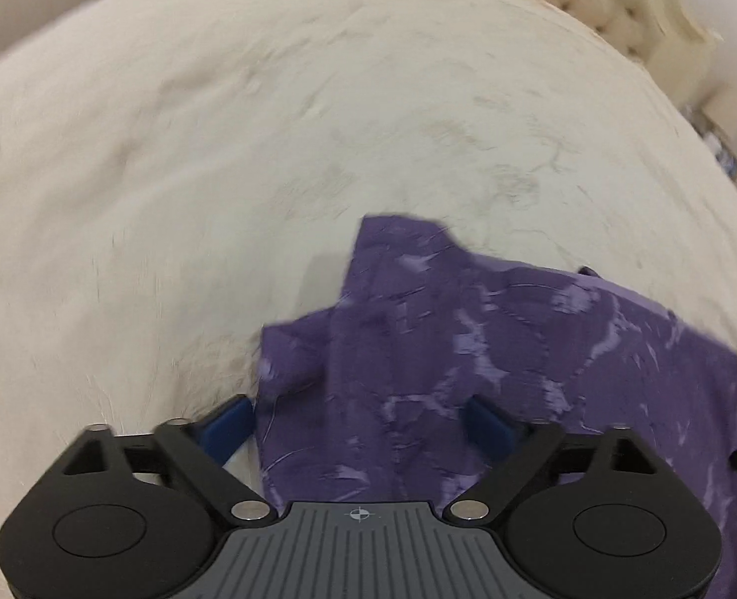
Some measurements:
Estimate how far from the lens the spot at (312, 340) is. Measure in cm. 14.2cm.
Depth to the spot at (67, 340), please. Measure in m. 0.125m.
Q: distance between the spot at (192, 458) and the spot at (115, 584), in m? 0.041m.
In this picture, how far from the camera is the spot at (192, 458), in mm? 74mm.
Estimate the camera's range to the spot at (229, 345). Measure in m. 0.147m.
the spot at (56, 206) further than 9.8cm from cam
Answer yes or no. Yes.
